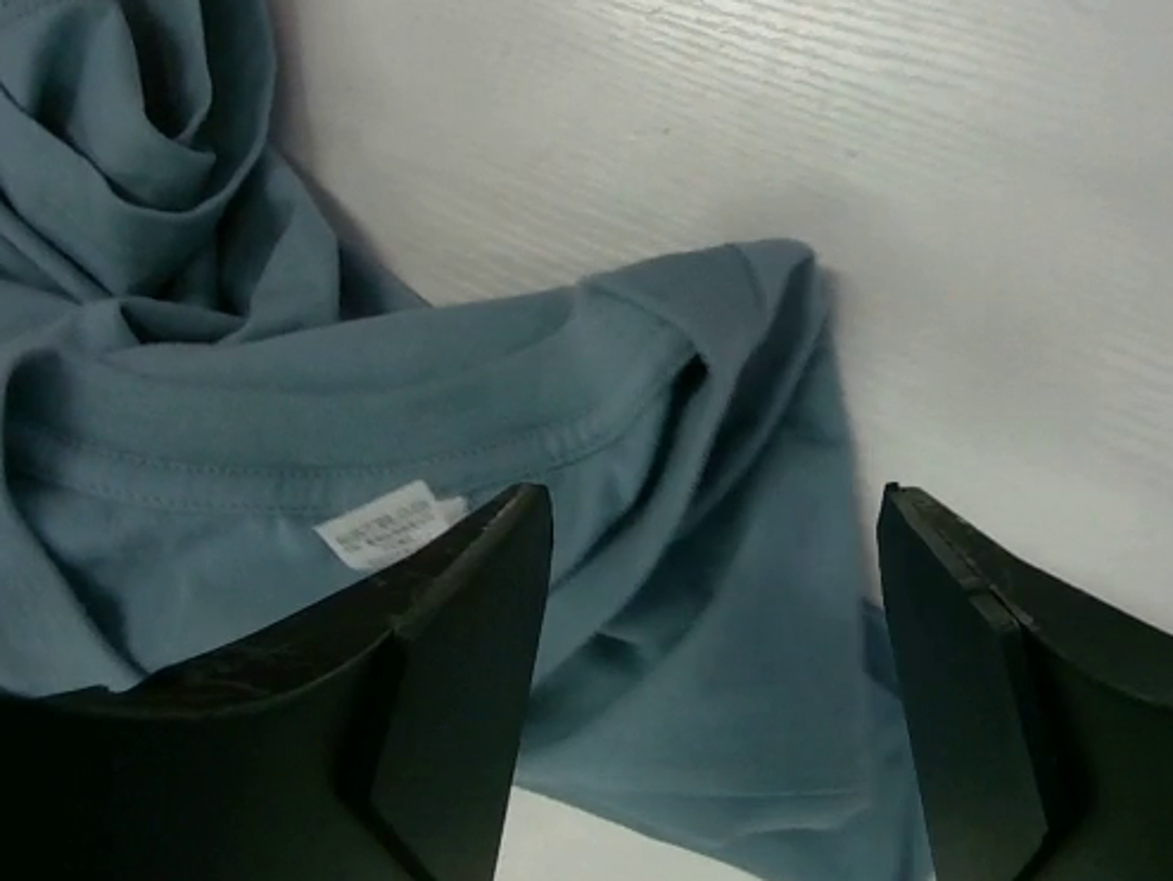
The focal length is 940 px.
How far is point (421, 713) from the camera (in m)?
0.091
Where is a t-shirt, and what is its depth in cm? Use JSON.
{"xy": [200, 378], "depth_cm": 21.4}
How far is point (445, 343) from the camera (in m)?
0.215
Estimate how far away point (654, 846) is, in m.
0.255
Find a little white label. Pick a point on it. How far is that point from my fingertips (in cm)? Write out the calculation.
Where the fingertips would meet: pixel (711, 505), depth ≈ 14.9 cm
Little white label: pixel (378, 533), depth ≈ 20.5 cm
Ahead = object depth - fingertip depth = 20.5 - 14.9 = 5.6 cm
Right of the fingertips ≈ -7.3 cm
Down from the fingertips ≈ 1.4 cm
Total distance = √(ahead² + right² + down²) = √(5.6² + (-7.3)² + 1.4²) = 9.3 cm
